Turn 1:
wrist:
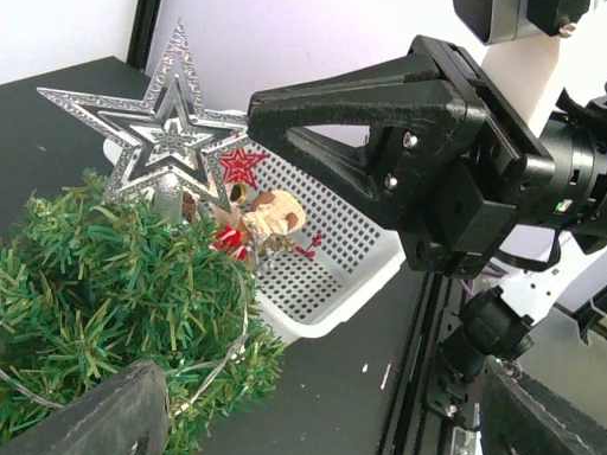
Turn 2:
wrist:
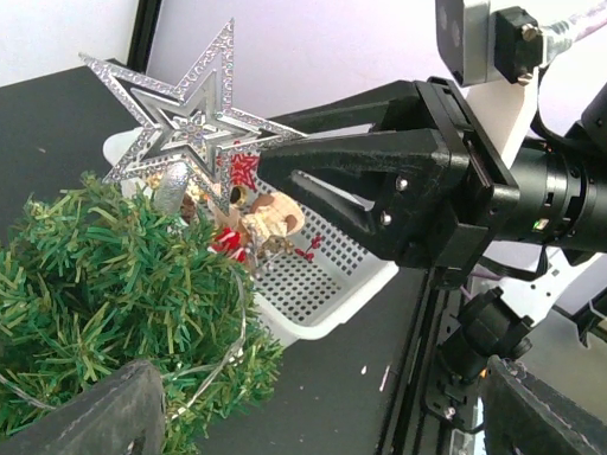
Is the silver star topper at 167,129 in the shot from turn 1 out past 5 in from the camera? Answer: Yes.
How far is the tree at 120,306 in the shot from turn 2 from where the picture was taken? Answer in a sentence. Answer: It's about 9.3 in away.
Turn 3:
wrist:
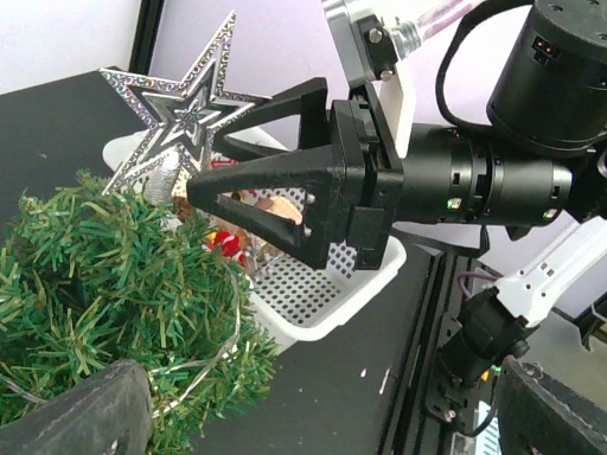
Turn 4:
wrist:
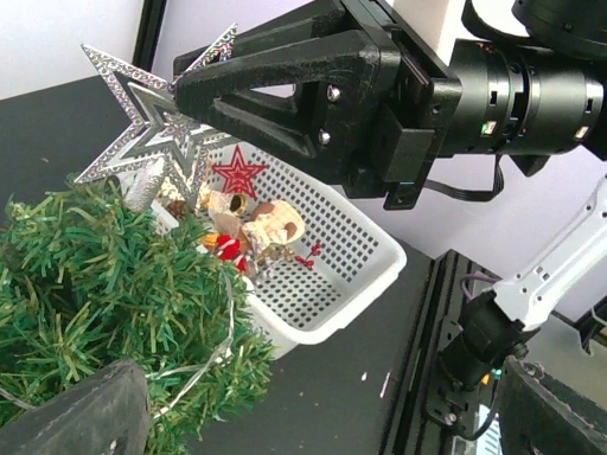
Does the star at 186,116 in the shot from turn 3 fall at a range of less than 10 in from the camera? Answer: Yes.
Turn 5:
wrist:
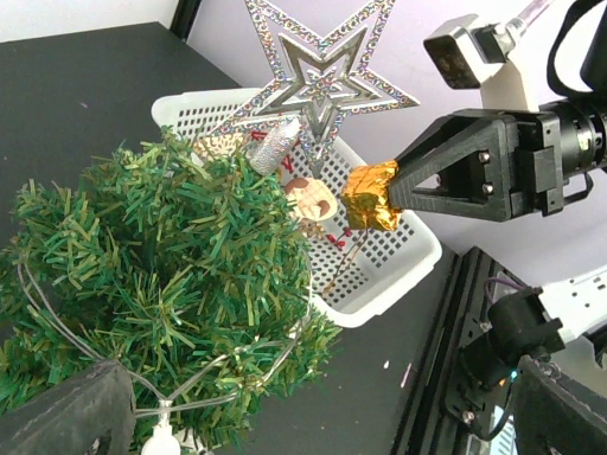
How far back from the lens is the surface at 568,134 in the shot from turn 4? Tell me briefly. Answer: About 8.8 in from the camera.
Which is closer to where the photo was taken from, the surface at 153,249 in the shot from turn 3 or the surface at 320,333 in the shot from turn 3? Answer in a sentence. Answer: That's the surface at 153,249 in the shot from turn 3.
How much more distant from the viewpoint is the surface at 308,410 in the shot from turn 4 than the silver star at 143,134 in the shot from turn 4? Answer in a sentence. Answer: The gap is 12.8 in.
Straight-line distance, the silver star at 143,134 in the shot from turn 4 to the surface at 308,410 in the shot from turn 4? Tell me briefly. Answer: Around 16.3 in.
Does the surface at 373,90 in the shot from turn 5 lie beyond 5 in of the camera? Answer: Yes.
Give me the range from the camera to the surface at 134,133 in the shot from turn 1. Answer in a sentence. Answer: I'd say 7.4 in.
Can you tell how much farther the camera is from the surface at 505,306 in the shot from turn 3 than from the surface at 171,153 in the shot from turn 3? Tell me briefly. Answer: by 13.3 in
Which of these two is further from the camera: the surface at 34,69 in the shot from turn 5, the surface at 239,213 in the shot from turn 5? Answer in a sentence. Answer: The surface at 34,69 in the shot from turn 5 is farther.
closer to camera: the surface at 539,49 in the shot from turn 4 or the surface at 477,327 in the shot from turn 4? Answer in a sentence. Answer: The closer one is the surface at 539,49 in the shot from turn 4.
